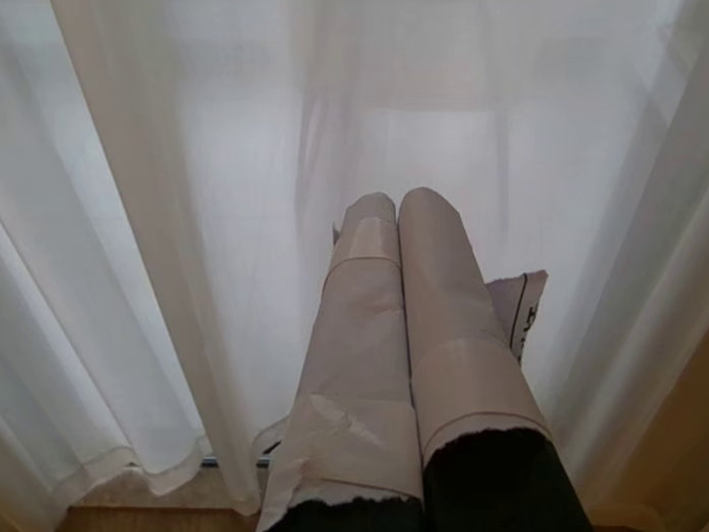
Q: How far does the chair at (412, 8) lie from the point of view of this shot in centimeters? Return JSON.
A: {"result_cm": 61.5}
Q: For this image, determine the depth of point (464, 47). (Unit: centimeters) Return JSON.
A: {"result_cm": 65.7}
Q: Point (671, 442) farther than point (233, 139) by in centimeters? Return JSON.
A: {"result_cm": 29.9}
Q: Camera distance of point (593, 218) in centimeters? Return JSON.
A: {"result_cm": 84.2}
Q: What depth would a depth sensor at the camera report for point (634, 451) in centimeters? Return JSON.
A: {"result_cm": 97.0}
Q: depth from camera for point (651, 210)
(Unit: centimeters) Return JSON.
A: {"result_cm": 77.4}
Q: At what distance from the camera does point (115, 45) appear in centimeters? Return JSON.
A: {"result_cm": 52.3}
